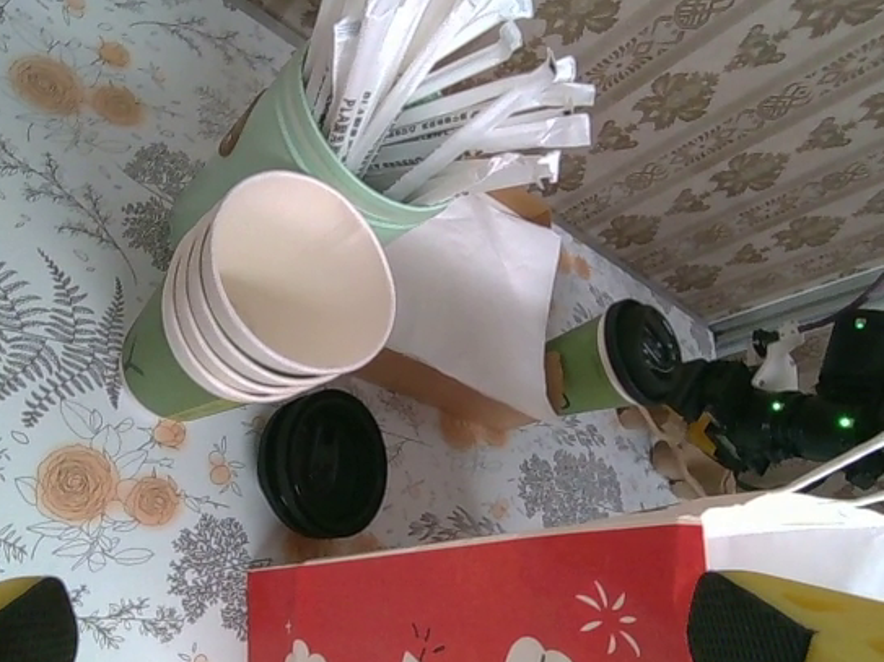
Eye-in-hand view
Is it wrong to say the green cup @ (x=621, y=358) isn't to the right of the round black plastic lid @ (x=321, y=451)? Yes.
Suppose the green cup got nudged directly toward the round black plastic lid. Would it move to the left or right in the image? Left.
